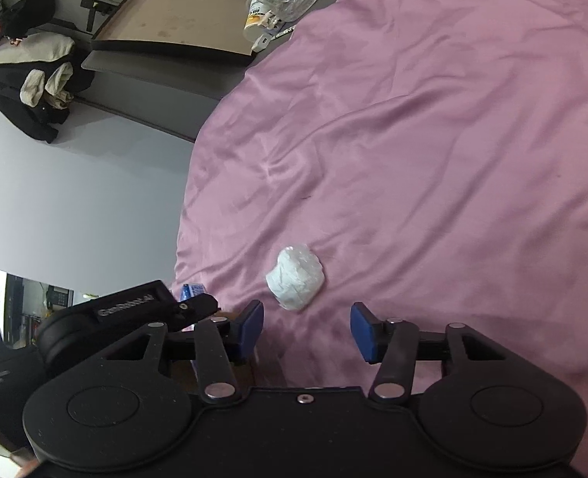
Determine the distance from the spot at column 415, row 5 to the spot at column 510, row 270. Use mm.
215 mm.
Which of the spot at column 224, row 305 and the spot at column 415, row 5 is at the front, depth-wise?
The spot at column 415, row 5.
Is it the case that the spot at column 510, row 270 is closer to the camera than the spot at column 432, row 297? Yes or no?
Yes.
